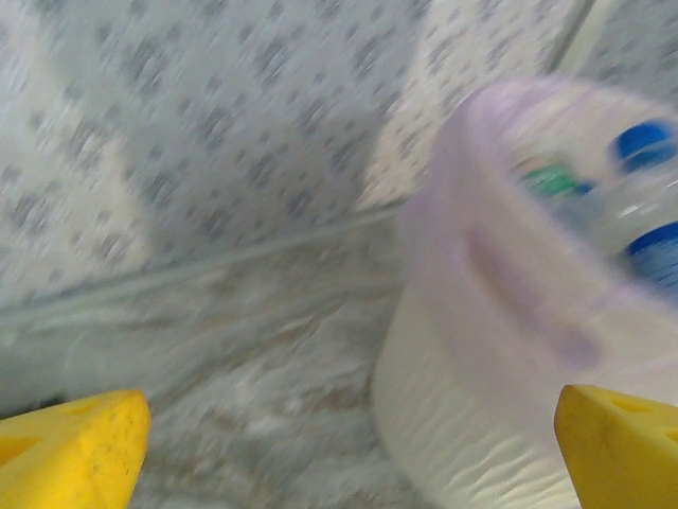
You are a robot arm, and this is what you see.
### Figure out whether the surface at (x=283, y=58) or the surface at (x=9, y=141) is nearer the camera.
surface at (x=9, y=141)

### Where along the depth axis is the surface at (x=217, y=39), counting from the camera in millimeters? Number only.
361

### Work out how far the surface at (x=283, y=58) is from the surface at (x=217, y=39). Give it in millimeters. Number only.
69

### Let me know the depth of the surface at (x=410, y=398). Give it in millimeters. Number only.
329

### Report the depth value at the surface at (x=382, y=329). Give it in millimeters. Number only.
491

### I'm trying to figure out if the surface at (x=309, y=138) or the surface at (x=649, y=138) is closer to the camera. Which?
surface at (x=649, y=138)

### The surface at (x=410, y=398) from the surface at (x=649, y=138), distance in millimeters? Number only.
238

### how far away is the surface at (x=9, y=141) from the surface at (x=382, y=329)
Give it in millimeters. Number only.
394

